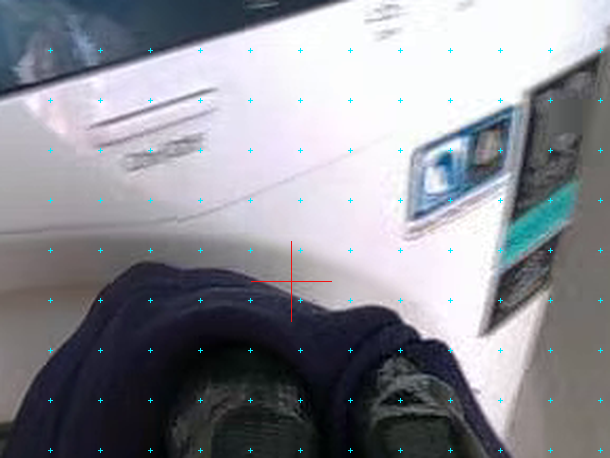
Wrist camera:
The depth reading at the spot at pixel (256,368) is 8.6 cm.
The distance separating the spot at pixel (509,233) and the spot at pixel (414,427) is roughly 25.0 cm.
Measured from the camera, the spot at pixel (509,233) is 31.2 cm away.
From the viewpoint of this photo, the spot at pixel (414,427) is 7.1 cm away.
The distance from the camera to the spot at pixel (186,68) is 19.4 cm.
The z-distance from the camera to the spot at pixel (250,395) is 7.9 cm.
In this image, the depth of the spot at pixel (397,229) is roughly 26.8 cm.
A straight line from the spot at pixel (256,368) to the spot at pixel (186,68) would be 12.1 cm long.
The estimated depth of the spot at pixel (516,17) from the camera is 26.0 cm.
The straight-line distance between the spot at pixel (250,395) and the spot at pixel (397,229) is 19.2 cm.
